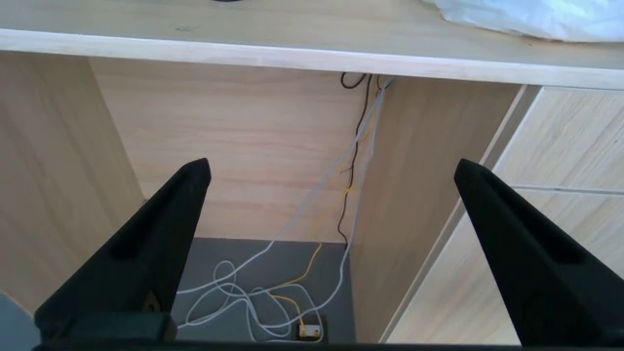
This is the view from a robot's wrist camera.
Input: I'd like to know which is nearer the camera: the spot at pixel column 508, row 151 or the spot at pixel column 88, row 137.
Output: spot at pixel column 508, row 151
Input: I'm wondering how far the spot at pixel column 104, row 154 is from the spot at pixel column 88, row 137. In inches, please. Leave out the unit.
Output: 3.2
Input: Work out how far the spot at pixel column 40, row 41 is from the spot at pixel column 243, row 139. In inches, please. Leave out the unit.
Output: 27.1
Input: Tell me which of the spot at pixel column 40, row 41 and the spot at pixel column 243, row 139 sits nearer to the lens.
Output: spot at pixel column 40, row 41
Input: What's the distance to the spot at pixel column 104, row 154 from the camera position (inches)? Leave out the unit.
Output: 34.6
